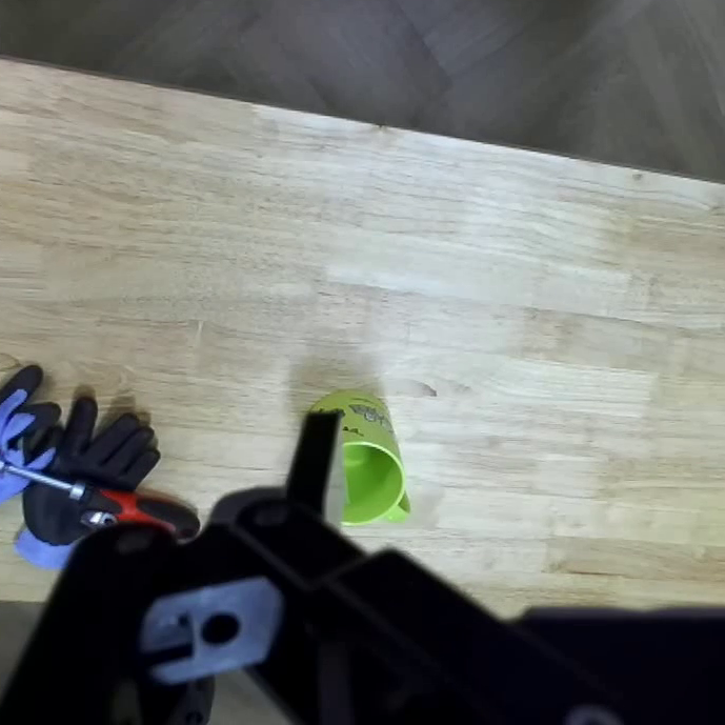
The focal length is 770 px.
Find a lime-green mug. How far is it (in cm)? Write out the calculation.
Pixel: (384, 489)
Edge pixels: (345, 390), (379, 519)
Size in the image = sqrt((379 - 345)^2 + (519 - 390)^2) = 133 px
Physical size: about 12.3 cm
Depth = focal length * physical size / size in the image = 770 * 12.3 / 133 = 71.2 cm
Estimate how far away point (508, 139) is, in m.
1.369
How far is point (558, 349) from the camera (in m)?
0.738
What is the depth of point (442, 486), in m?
0.787
